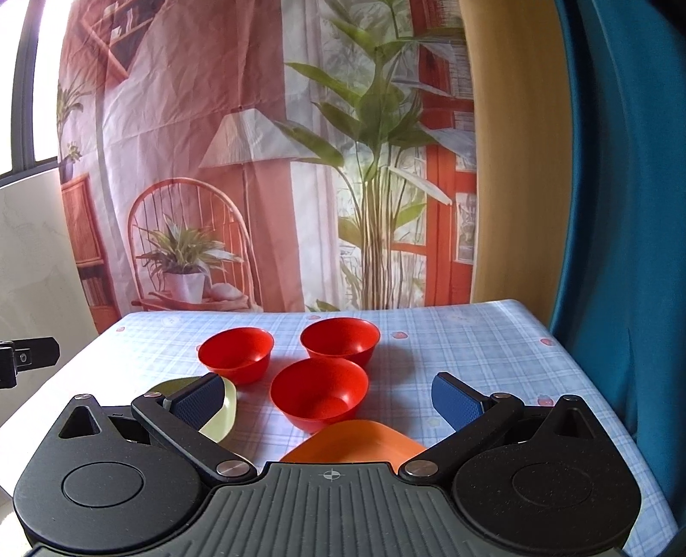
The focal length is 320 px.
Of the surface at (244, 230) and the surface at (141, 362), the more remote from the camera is the surface at (244, 230).
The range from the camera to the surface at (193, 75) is 58.1 centimetres.
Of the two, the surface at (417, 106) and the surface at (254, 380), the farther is the surface at (417, 106).
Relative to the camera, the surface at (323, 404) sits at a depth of 40.8 centimetres.
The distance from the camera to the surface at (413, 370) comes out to 46.3 centimetres.
